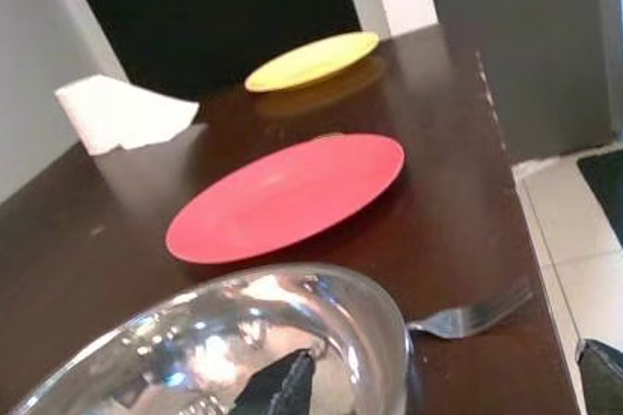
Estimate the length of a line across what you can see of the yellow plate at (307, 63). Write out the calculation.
Actual span ≈ 20.6 cm
Edges: (247, 88), (377, 36)
Span in pixels = sqrt((377 - 247)^2 + (88 - 36)^2) = 140 px
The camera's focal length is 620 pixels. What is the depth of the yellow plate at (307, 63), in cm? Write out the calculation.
Depth = focal length * actual span / span in pixels = 620 * 20.6 / 140 = 91.2 cm
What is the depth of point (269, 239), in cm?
47.8
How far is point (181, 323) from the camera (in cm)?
27.0
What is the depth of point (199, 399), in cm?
25.7
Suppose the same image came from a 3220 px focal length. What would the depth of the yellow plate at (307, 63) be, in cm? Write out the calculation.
Depth = focal length * actual span / span in pixels = 3220 * 20.6 / 140 = 473.8 cm
